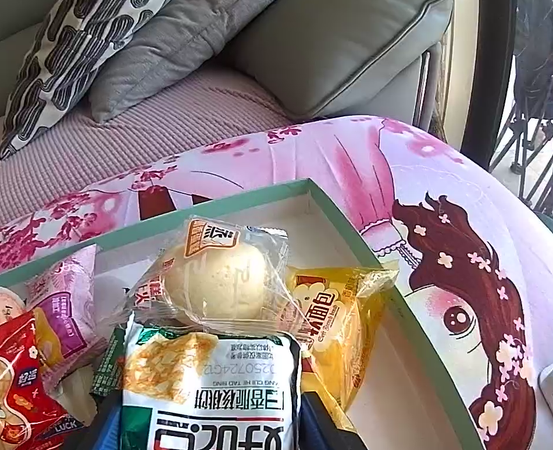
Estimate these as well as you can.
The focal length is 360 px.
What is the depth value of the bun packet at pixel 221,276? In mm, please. Roughly 145 millimeters from the viewpoint.
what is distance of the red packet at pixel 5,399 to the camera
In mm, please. I'd say 113 millimeters.
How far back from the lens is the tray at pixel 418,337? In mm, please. Depth: 168 millimeters.
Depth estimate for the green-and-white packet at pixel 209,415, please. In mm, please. About 95 millimeters.
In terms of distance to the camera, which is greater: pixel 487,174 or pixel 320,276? It's pixel 487,174.
